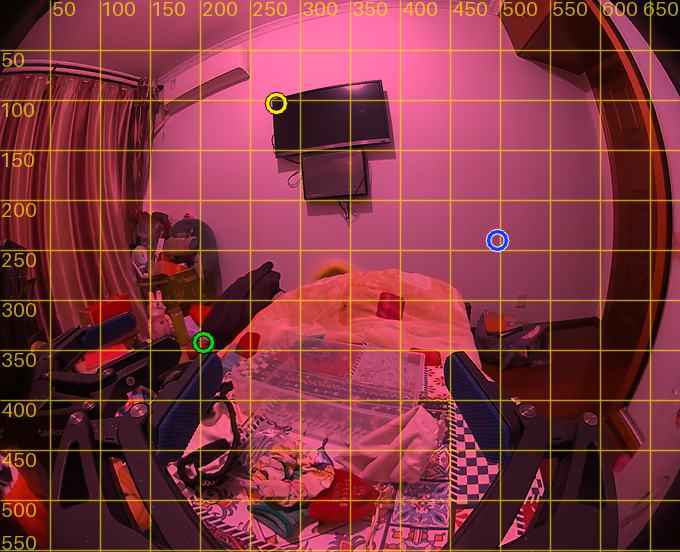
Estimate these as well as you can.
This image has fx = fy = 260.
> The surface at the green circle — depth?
102.6 centimetres.
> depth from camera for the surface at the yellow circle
142.6 centimetres.
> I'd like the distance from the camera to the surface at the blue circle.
142.0 centimetres.
